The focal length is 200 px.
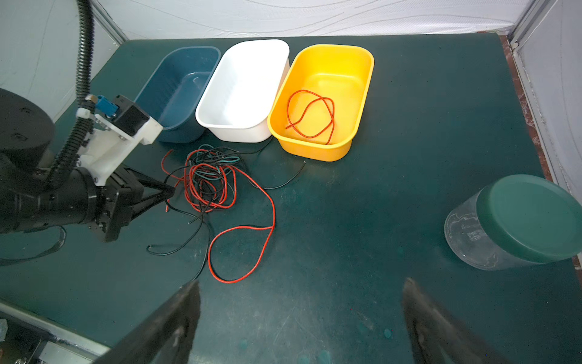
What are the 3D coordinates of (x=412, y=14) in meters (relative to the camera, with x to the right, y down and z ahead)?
(0.274, -0.373, 0.505)

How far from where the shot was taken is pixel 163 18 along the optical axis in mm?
651

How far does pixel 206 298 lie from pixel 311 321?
0.166 meters

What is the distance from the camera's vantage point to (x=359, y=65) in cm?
43.8

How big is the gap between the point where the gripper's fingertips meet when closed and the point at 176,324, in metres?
0.049

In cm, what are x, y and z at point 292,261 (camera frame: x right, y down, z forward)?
(-1.3, 12.6, 32.2)

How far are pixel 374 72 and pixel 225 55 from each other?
350 mm

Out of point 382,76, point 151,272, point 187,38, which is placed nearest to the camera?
point 151,272

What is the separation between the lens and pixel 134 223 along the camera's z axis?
396mm

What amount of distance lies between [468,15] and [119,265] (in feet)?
2.904

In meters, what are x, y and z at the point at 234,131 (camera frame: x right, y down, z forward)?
(-0.126, -0.079, 0.389)

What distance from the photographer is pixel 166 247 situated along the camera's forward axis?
0.365 m

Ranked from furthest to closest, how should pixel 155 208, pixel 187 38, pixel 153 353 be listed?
1. pixel 187 38
2. pixel 155 208
3. pixel 153 353

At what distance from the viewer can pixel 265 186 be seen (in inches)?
15.29

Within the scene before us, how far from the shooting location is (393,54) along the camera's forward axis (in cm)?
49.3

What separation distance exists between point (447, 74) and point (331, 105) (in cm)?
25.3

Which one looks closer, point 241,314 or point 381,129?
point 241,314

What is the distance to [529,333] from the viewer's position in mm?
244

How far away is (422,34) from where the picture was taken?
52.4 cm

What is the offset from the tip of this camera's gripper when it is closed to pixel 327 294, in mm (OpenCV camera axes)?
(39, 109, 200)

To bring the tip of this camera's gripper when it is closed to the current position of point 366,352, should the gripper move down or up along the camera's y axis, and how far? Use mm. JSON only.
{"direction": "down", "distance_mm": 160}

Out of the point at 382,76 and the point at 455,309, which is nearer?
the point at 455,309

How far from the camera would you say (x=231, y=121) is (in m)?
0.473

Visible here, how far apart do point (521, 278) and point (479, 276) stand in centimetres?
4.9

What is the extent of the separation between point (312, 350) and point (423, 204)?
0.256 meters

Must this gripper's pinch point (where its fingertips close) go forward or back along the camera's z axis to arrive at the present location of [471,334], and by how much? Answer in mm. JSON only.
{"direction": "back", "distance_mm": 28}

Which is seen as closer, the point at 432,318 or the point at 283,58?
the point at 432,318
